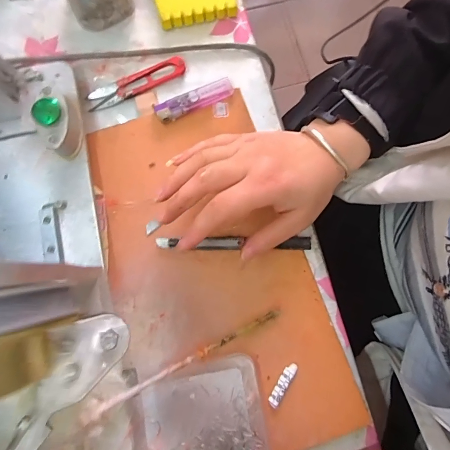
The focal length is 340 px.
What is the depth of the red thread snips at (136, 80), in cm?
33.1
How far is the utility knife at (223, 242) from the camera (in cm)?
30.3
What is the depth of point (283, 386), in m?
0.277
